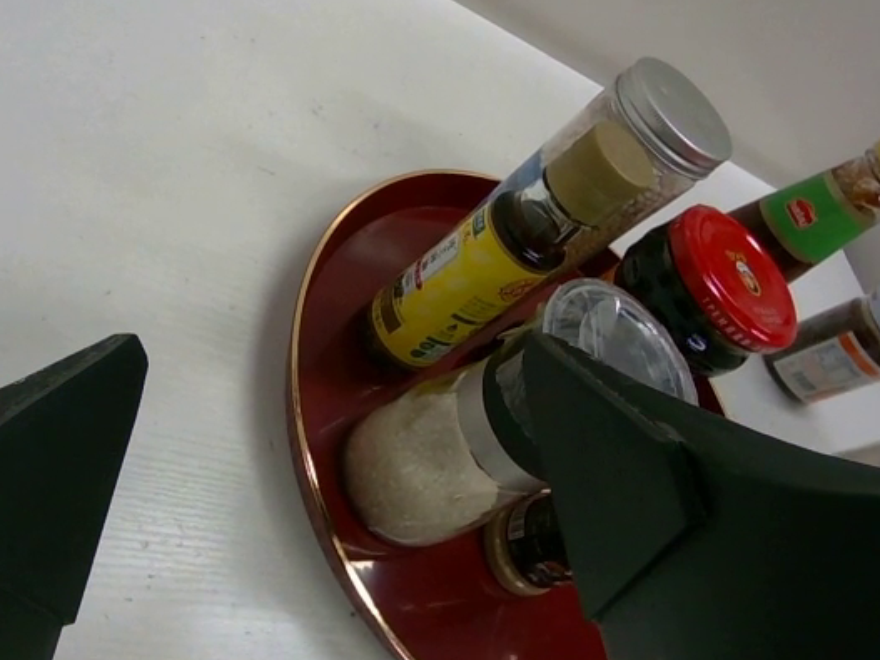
Q: how far are the fingertips from the amber yellow-labelled bottle located at (506, 246)?
115mm

Does the red-capped jar appear on the left or right relative to the tool tip?
Right

Is the red-capped jar beyond where the jaws end up after a 40mm advance along their pointing direction? Reply YES or NO.
YES

